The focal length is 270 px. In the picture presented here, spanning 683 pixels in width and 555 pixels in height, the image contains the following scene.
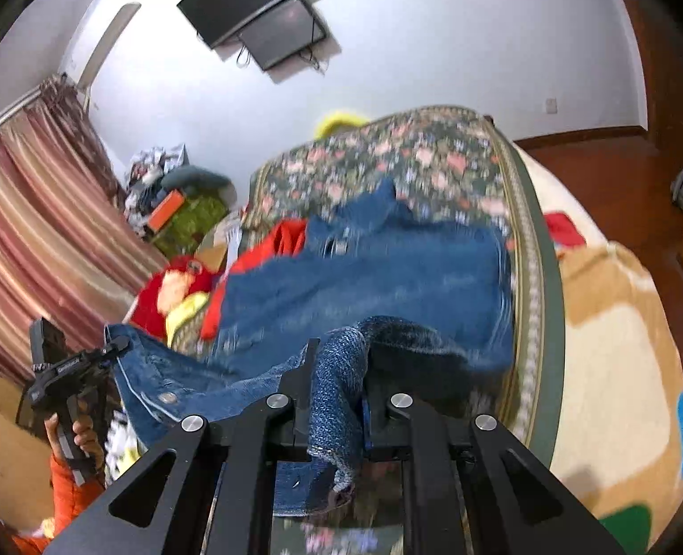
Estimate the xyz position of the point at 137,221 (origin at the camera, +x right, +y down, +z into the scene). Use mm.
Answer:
(-1485, -412, 1573)

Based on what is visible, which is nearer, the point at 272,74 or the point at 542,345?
the point at 542,345

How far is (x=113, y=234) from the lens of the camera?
1442 millimetres

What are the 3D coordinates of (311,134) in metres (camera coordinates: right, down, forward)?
(-0.171, -0.831, 1.438)

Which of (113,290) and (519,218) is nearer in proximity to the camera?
(519,218)

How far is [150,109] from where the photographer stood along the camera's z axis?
1.282 meters

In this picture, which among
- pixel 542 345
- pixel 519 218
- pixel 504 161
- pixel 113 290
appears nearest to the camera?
pixel 542 345

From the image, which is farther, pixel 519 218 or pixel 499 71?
pixel 499 71

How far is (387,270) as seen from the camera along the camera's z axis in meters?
0.362

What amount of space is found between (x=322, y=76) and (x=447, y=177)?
1.125 metres

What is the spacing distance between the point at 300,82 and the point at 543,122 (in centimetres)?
140.8

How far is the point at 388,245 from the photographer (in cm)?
37.8

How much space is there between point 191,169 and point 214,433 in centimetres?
187.0

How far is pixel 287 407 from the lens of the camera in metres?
0.076

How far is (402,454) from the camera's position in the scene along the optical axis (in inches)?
2.54

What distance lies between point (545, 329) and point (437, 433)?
0.857 ft

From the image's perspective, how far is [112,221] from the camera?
1443mm

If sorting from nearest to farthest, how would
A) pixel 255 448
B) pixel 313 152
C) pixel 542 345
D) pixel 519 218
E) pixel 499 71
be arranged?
pixel 255 448
pixel 542 345
pixel 519 218
pixel 313 152
pixel 499 71

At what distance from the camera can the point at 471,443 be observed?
0.062 m

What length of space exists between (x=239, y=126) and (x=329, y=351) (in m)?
1.745

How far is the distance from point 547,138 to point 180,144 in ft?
7.800

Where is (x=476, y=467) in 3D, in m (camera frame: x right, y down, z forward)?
(0.037, 0.051, 0.054)

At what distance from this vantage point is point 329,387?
8.1 centimetres
